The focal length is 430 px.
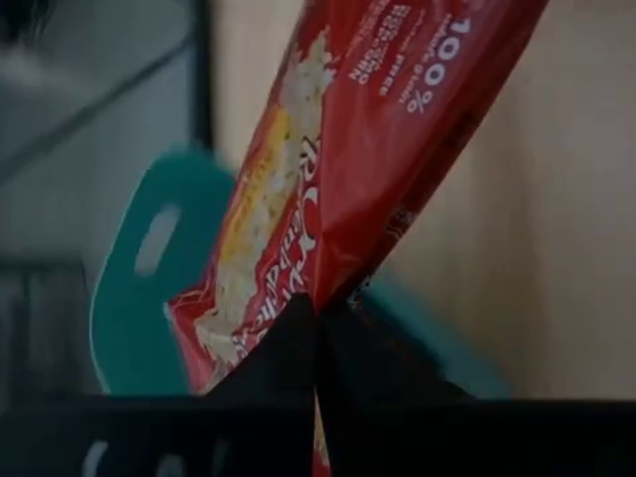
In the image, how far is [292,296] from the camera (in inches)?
4.37

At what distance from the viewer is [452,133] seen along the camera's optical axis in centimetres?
8.4

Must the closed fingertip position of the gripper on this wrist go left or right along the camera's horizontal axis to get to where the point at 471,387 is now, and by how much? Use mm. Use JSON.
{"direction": "right", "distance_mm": 89}

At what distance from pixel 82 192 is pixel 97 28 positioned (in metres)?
1.070

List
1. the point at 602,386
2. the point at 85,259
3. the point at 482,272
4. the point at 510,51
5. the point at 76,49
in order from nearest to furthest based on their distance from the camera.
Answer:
1. the point at 510,51
2. the point at 602,386
3. the point at 482,272
4. the point at 85,259
5. the point at 76,49

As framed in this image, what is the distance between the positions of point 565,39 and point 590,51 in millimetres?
16

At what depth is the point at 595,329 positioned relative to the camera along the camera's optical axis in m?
0.234

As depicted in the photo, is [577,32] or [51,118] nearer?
[577,32]

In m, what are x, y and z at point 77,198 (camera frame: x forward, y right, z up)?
(2.523, -1.487, 0.251)

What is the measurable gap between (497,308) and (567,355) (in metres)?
0.042

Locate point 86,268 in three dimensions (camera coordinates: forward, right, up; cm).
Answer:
(236.5, -133.9, -17.2)

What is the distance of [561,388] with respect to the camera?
240mm

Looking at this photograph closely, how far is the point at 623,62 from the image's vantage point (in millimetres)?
237

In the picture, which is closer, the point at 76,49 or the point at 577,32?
the point at 577,32

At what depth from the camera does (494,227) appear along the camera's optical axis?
26.8cm

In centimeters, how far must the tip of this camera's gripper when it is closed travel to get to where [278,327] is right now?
2.8

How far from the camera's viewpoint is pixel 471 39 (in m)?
0.080

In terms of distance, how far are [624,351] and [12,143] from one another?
4249mm

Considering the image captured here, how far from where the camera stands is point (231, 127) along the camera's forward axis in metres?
0.424

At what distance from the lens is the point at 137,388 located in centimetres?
30.2

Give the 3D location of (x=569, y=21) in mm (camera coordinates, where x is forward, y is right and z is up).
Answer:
(254, 141, 122)

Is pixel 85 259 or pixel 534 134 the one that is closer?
pixel 534 134

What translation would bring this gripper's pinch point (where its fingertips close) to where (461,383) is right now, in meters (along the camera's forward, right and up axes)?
(0.151, 0.084, -0.066)

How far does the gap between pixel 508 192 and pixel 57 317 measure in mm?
2815

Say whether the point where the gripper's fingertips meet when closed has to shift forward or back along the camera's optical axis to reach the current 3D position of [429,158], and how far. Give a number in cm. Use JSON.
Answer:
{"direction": "back", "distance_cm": 2.5}

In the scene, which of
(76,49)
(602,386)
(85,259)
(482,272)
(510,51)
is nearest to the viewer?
(510,51)

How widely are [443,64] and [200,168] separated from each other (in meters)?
0.222
